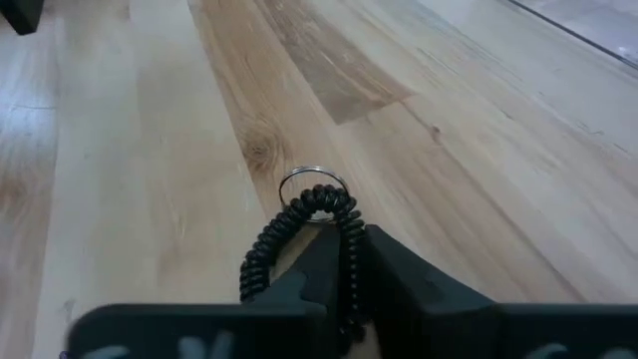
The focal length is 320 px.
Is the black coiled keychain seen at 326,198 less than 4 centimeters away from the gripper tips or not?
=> yes
